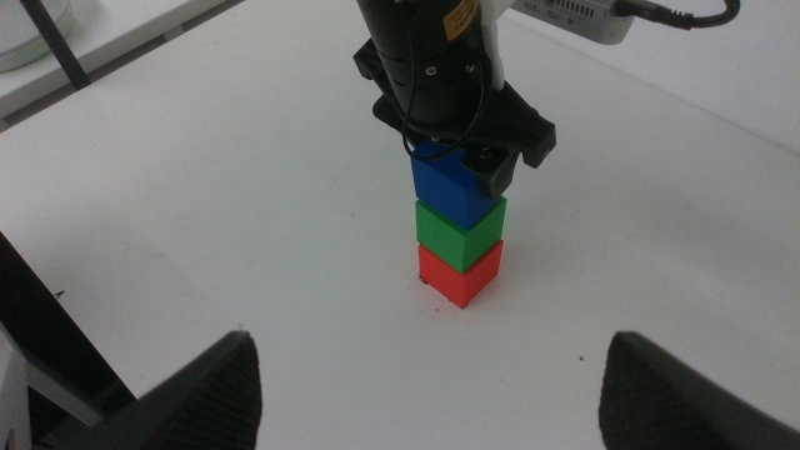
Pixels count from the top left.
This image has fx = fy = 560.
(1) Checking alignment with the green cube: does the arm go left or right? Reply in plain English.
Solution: Relative to the end effector, the green cube falls on the right.
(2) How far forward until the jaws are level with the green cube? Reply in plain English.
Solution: Measured along the approach axis, the fingertips are short of the green cube by 291 mm.
